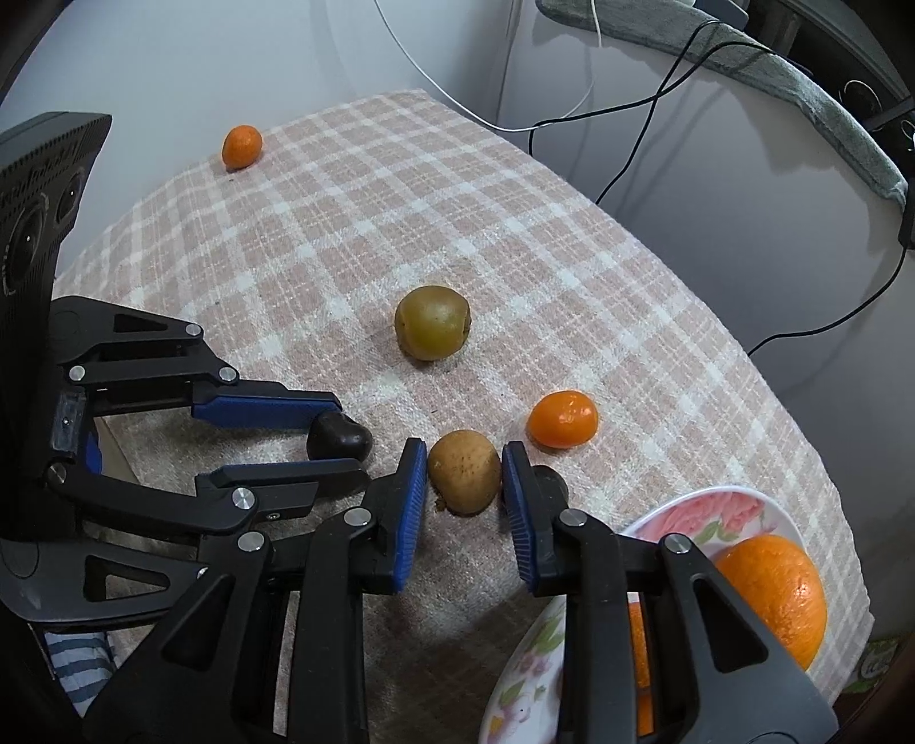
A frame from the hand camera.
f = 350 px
(1) Please tell me the depth of the flowered white plate as seen from the camera. Measure in millimetres. Use a full sentence.
Solution: From the viewpoint of this photo, the flowered white plate is 107 mm away.
(2) In the real world, how wide is the brown fruit near 465,471? Measure in millimetres. Use a full sentence.
Solution: A gripper closing on the brown fruit near 465,471 needs an opening of about 24 mm.
(3) The green-brown fruit near 433,316 width? Measure in millimetres. Use a full sentence.
Solution: The real-world width of the green-brown fruit near 433,316 is close to 32 mm.
(4) Please report the distance between the lens and the green-brown fruit near 433,316. Measure in millimetres. Use a full sentence.
Solution: The distance between the lens and the green-brown fruit near 433,316 is 139 mm.
